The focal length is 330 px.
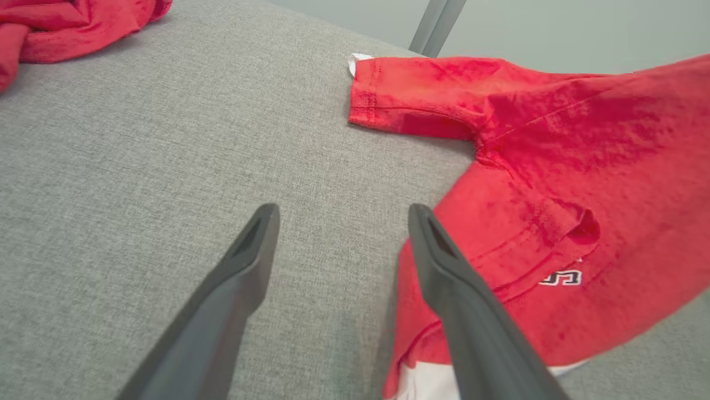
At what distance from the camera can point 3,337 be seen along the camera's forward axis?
100mm

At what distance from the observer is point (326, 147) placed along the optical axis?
20.4 cm

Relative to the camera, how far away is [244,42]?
25.9cm

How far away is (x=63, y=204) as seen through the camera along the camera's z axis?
130 mm

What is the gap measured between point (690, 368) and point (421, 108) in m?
0.223

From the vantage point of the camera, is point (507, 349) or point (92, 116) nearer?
point (507, 349)

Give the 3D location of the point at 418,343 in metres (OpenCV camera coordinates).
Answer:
(0.025, 0.058, 0.133)

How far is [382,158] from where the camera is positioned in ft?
0.703

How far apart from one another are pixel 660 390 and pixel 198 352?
0.235m

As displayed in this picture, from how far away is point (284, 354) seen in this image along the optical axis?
12.8 cm

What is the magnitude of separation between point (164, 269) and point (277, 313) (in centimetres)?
5.0

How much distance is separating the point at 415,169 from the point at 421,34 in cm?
57.6

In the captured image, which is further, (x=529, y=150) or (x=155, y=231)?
(x=529, y=150)

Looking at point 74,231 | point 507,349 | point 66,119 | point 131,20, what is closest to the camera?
point 507,349

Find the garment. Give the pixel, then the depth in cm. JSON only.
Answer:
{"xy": [574, 187], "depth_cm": 19.6}

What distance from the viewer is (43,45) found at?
0.560 ft

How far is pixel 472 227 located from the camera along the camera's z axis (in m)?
0.186

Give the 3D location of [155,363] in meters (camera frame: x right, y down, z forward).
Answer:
(-0.036, 0.030, 0.056)
